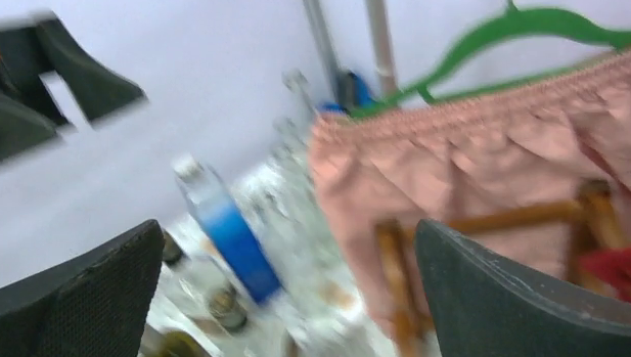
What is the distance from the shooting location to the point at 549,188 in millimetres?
451

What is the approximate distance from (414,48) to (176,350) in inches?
24.59

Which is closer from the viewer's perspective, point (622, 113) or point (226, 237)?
point (622, 113)

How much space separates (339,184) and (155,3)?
21.81 inches

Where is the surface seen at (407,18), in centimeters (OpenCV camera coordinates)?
(15.8, -27.6, 76.6)

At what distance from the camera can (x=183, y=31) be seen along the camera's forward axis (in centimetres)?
83.6

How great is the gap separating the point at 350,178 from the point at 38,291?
392 mm

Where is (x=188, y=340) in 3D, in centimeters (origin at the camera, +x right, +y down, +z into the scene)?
(-15.7, 19.9, 54.0)

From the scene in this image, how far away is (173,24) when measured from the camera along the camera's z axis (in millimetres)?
818

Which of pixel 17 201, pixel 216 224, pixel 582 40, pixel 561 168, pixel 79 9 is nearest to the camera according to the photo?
pixel 582 40

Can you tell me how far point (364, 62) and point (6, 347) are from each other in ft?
3.126

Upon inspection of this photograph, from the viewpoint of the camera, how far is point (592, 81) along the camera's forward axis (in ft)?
1.192

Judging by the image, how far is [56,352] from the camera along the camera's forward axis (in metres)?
0.079

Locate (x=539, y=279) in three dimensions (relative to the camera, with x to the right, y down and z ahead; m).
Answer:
(0.046, 0.021, 0.092)

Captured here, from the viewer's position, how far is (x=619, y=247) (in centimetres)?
41.9

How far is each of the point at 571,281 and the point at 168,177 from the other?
0.774 meters

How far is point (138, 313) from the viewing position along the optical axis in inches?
4.76

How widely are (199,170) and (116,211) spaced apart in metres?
0.451

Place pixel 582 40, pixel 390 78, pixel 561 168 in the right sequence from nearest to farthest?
pixel 582 40
pixel 561 168
pixel 390 78

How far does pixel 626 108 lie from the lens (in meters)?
0.374

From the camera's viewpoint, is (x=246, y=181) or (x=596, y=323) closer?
(x=596, y=323)

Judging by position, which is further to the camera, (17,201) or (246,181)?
(246,181)

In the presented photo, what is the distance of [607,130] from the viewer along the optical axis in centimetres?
38.9
